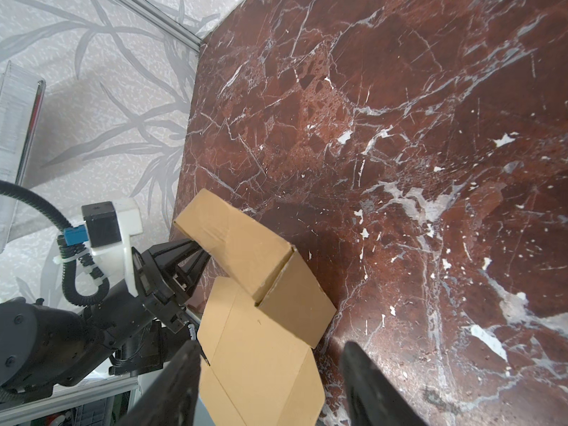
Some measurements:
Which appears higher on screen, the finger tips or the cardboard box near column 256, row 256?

the cardboard box near column 256, row 256

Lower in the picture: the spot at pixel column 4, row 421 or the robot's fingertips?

the spot at pixel column 4, row 421

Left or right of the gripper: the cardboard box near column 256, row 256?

left

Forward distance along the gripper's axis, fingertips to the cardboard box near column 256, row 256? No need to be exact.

11 cm

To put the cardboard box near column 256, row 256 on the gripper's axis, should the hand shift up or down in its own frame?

down

